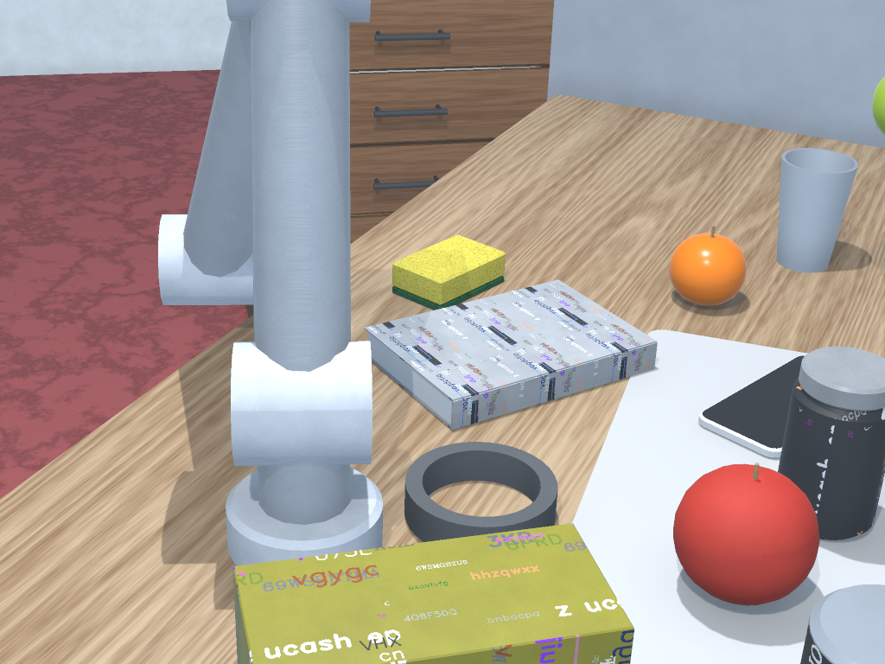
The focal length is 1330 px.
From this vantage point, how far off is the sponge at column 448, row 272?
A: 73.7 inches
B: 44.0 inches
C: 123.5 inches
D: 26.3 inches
B
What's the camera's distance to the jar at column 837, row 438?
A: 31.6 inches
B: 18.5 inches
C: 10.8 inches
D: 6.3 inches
A
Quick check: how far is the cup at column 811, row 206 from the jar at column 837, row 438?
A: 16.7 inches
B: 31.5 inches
A
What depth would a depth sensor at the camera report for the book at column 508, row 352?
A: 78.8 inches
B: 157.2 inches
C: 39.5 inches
C
